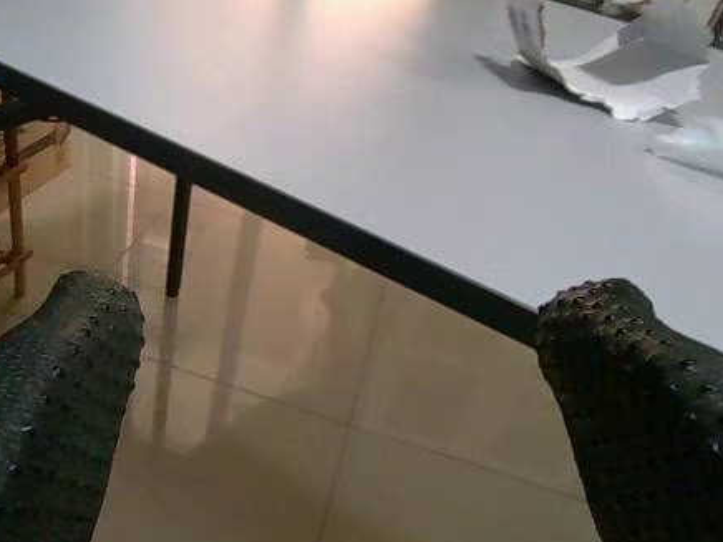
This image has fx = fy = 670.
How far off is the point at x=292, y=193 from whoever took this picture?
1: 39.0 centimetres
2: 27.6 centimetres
2
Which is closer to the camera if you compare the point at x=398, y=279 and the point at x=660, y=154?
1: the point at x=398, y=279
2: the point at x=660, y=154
1
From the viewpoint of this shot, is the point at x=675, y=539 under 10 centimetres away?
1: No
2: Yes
2
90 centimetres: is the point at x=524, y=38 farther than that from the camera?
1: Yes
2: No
2
